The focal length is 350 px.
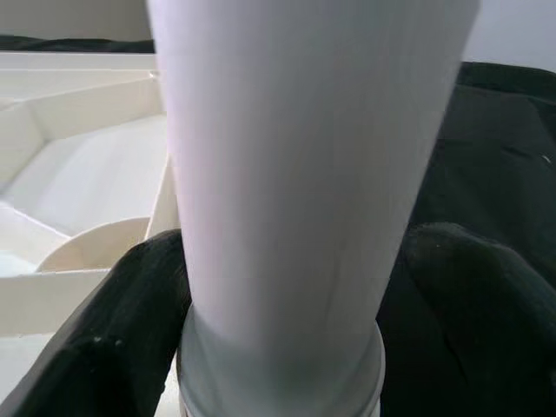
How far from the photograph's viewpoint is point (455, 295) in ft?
0.23

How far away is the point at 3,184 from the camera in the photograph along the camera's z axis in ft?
0.76

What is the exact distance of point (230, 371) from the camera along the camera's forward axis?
0.215ft

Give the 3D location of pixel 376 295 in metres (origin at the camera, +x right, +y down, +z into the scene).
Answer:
(0.018, 0.017, 0.065)

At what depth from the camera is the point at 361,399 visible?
0.223 ft

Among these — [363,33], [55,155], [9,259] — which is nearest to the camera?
[363,33]

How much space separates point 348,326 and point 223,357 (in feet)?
0.08

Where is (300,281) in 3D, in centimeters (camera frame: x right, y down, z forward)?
(0.3, 1.1, 5.3)

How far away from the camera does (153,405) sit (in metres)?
0.06

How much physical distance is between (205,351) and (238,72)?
0.05 metres

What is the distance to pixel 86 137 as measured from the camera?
11.59 inches

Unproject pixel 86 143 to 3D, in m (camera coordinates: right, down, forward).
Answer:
(-0.157, -0.050, 0.286)

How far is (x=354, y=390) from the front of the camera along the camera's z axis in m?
0.07

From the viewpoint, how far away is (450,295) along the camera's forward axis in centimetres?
7.4

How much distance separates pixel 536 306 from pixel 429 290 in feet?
0.08

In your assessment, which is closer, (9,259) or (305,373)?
(305,373)

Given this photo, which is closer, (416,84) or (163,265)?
(416,84)

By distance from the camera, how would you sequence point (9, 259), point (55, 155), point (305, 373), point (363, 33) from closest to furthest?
1. point (363, 33)
2. point (305, 373)
3. point (9, 259)
4. point (55, 155)

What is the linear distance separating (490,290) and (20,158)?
0.30 metres

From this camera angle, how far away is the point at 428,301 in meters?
0.09

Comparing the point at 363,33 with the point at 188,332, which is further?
the point at 188,332

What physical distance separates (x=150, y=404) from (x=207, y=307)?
0.02 m
